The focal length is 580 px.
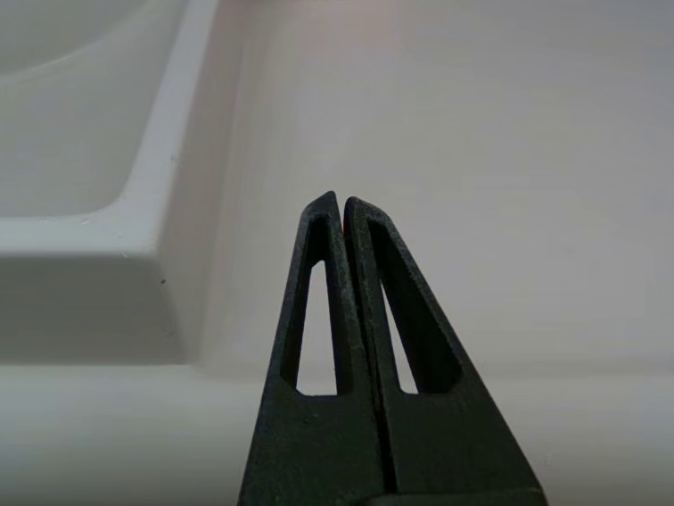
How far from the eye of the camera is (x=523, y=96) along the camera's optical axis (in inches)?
13.04

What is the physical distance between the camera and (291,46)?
36.5cm

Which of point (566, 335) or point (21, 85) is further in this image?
point (21, 85)

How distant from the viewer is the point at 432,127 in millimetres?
312

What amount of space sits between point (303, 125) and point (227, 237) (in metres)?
0.089

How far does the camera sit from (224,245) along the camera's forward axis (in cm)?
25.2

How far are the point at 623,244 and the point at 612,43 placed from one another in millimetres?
182

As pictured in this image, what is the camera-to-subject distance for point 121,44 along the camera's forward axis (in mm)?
405

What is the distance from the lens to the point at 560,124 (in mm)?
315

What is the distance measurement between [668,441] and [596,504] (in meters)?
0.034

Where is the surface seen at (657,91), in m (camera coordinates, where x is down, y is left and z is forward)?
(-0.093, -0.184, 0.337)

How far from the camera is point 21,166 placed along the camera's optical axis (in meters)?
0.343

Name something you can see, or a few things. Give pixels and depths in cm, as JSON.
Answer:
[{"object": "counter", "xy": [534, 140], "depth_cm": 30.5}]

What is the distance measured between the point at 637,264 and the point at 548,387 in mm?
84

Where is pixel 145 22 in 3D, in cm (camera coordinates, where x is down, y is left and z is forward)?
(-16.6, 13.8, 40.2)

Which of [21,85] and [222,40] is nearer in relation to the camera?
[222,40]

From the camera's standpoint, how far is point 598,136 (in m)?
0.308

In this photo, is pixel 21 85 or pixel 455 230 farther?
pixel 21 85
